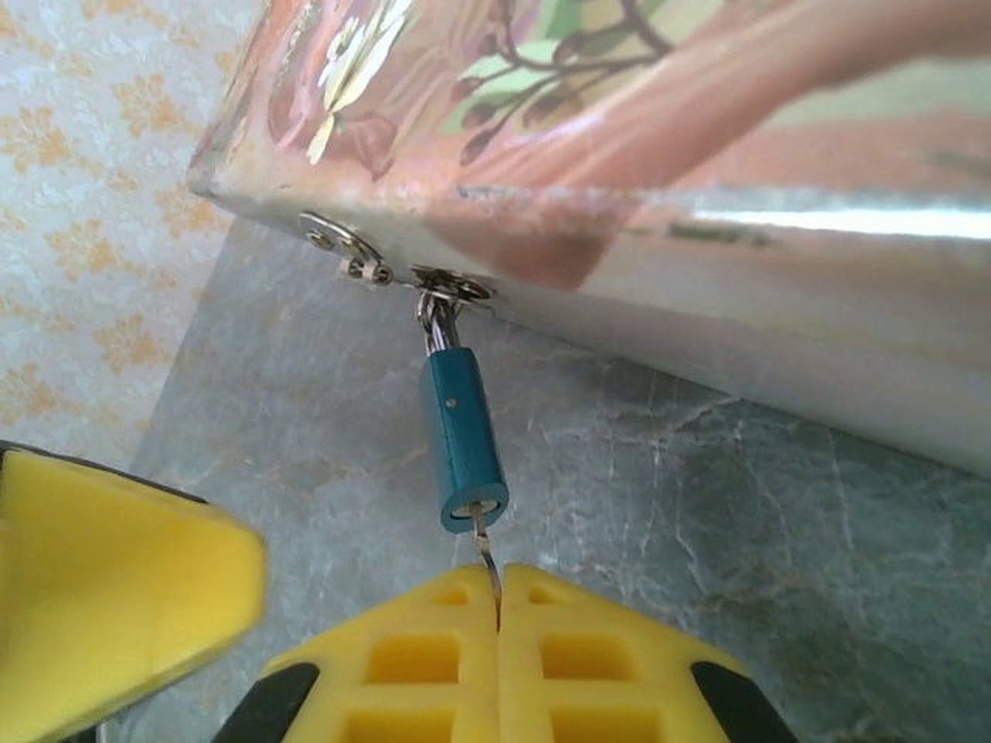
The width of the tiny teal padlock is 0.010 m.
In the real world, the longest dimension of the tiny teal padlock is about 0.035 m.
